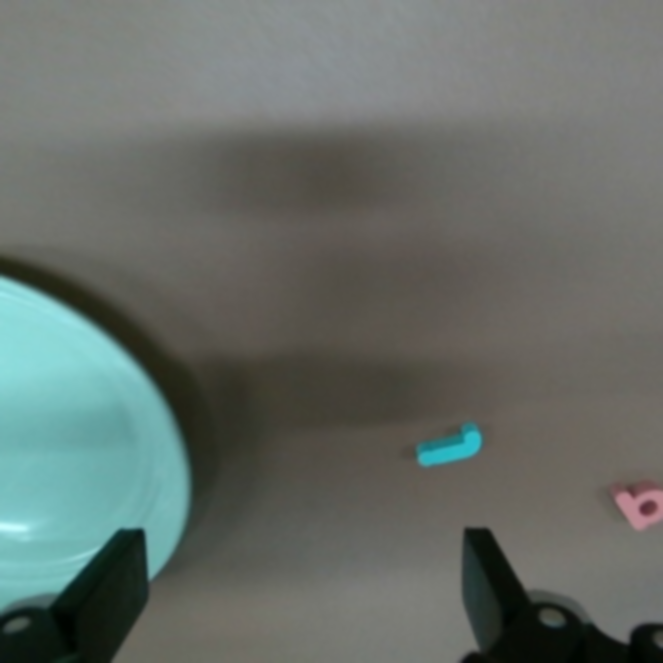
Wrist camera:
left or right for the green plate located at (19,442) left
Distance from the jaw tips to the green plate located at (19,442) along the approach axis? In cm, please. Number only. 8.9
